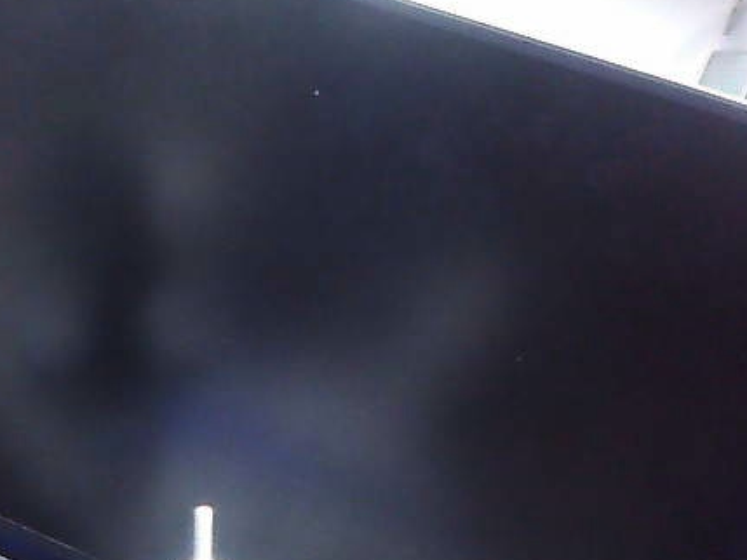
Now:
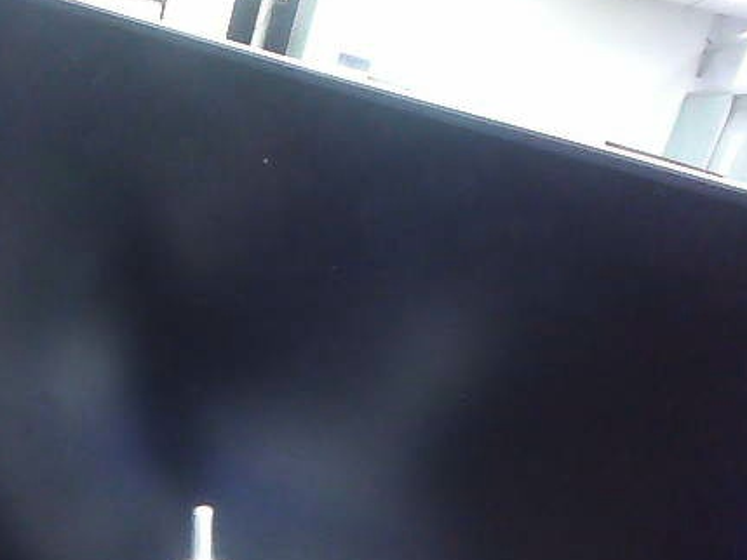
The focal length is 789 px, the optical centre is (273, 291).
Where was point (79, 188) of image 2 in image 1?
[105, 116]
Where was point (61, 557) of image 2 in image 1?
[79, 508]
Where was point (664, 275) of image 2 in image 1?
out of view
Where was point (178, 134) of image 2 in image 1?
[215, 58]
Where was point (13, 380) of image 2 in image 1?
[30, 322]
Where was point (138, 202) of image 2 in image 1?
[169, 133]
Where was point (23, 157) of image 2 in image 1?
[44, 80]
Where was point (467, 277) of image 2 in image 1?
[529, 223]
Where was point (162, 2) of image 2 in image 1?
out of view
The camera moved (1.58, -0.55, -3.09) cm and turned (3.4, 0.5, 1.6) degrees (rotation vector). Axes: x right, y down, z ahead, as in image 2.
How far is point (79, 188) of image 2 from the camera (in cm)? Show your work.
Same point in image 1: (105, 116)
Lens distortion: small
Without the rotation = (105, 116) rotated by (-3.4, -0.5, -1.6) degrees = (96, 169)
Shift in y = 169 - 188 = -19 px
Pixels from centre = 169 - 291 = -122 px
Depth = (focal length × move down - pixels from centre × move ahead) / shift = (789 × (-0.55) - (-122) × (-3.09)) / (-19) = (-433.95 - 376.98) / (-19) = -810.93 / (-19) = 42.7 cm
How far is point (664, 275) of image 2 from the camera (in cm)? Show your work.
Same point in image 1: out of view, so can't triangulate
Depth ≈ 36.6 cm
